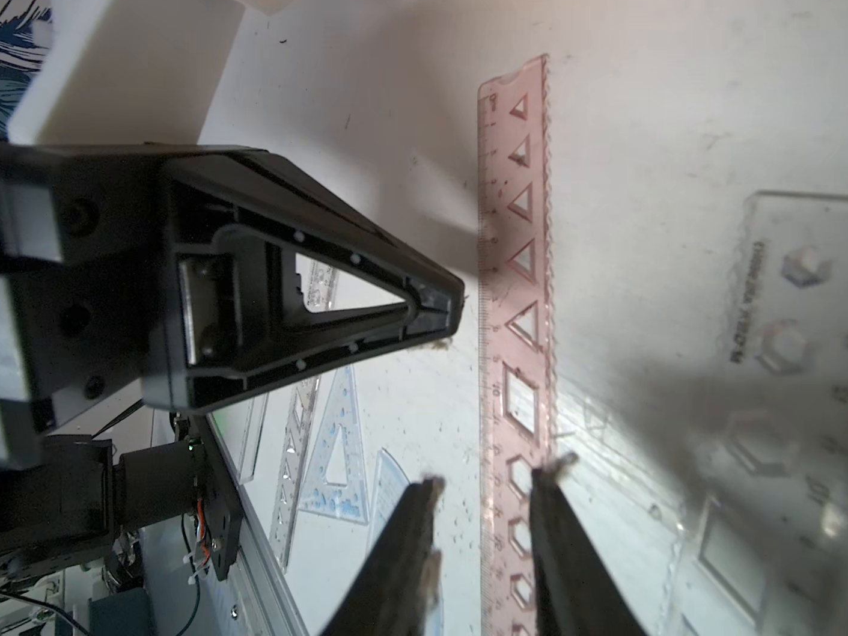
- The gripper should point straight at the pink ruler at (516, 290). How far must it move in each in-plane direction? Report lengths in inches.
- 0.5 inches to the right, then 0.8 inches up
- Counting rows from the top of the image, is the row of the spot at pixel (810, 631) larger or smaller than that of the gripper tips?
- larger
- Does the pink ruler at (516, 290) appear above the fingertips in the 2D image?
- yes
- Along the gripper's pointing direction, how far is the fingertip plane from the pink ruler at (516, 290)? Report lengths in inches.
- 2.4 inches
